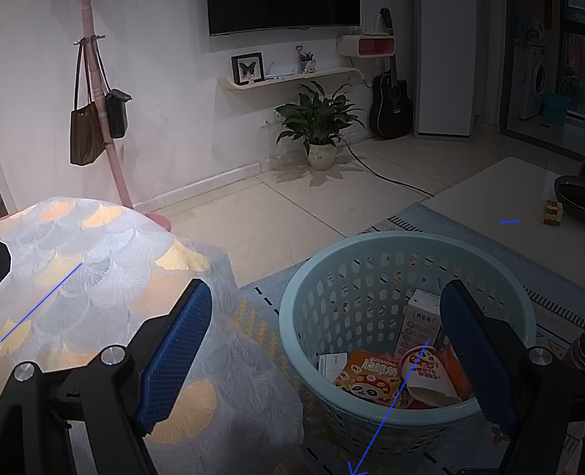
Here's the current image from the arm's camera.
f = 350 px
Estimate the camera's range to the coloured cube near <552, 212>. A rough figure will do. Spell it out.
seventy-nine centimetres
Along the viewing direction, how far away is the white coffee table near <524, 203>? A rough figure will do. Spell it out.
ninety centimetres
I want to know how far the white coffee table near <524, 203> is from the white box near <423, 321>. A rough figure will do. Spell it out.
seventy-six centimetres
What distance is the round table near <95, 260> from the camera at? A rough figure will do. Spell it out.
thirty centimetres
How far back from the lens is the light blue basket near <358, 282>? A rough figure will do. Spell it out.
forty-six centimetres
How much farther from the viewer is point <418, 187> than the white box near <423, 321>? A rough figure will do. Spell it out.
one hundred forty-five centimetres
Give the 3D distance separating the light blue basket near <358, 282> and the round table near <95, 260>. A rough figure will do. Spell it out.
thirty-three centimetres
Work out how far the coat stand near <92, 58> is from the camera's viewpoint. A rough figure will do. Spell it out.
one hundred seventeen centimetres
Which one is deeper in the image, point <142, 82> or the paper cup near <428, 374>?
point <142, 82>
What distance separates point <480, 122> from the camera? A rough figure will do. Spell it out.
two hundred sixty centimetres
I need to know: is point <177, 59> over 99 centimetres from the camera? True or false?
true
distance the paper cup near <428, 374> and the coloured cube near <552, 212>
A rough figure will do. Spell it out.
seventy-eight centimetres
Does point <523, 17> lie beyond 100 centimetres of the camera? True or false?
true
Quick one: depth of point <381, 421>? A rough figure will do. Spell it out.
twenty-four centimetres
